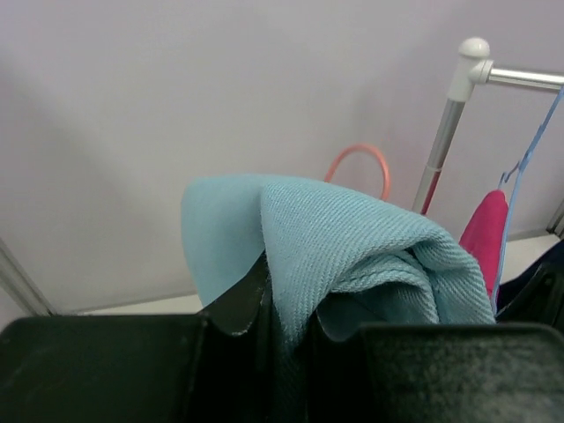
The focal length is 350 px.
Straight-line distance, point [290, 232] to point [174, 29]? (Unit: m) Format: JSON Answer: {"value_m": 0.438}
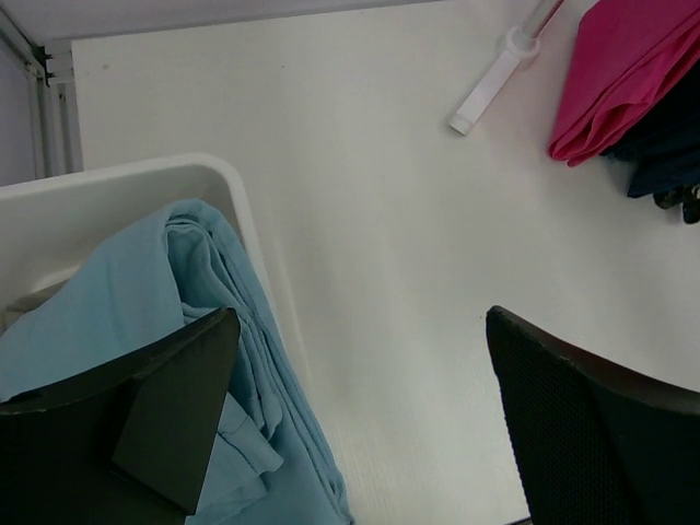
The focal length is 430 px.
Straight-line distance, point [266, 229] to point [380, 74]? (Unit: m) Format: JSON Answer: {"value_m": 0.278}
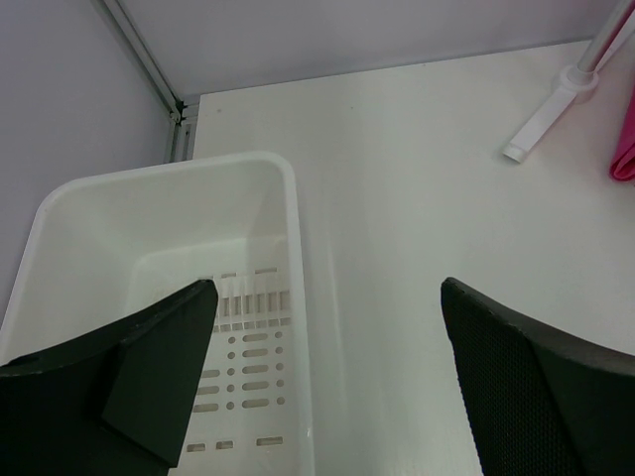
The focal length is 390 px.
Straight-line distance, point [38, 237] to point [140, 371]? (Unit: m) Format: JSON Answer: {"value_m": 0.387}
